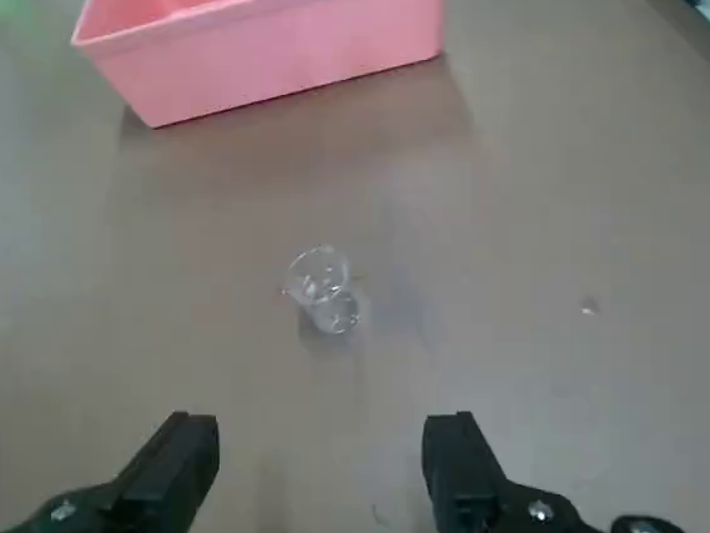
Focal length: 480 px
Prompt: Need the closer of the spot at column 418, row 477 and the spot at column 404, row 146 to the camera. Reply in plain English.
Response: Comparing the spot at column 418, row 477 and the spot at column 404, row 146, the smaller distance from the camera belongs to the spot at column 418, row 477.

Prompt: Along the viewing direction, how far away is the spot at column 353, row 300, in cm? Reply in plain English.
Response: The depth of the spot at column 353, row 300 is 33.5 cm.

Prompt: How far off is the spot at column 321, row 99 from whoever took this picture, in cm? Reply in plain English.
Response: The spot at column 321, row 99 lies at roughly 46.0 cm from the camera.

Prompt: Ranking the spot at column 377, row 447 and the spot at column 443, row 175 by distance from the camera, which comes out farther? Reply in plain English.
Response: Of the spot at column 377, row 447 and the spot at column 443, row 175, the one sitting further away is the spot at column 443, row 175.

Prompt: How far from the camera would you say the spot at column 253, row 282 is, in cm? Reply in plain English.
Response: The depth of the spot at column 253, row 282 is 36.0 cm.

